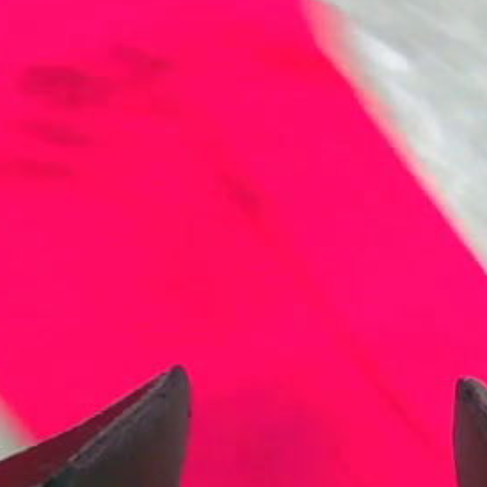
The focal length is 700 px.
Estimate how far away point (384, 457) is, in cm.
38.7
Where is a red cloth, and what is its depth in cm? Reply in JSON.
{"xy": [84, 127], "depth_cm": 33.4}
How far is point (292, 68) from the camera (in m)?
0.39
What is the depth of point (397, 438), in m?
0.39
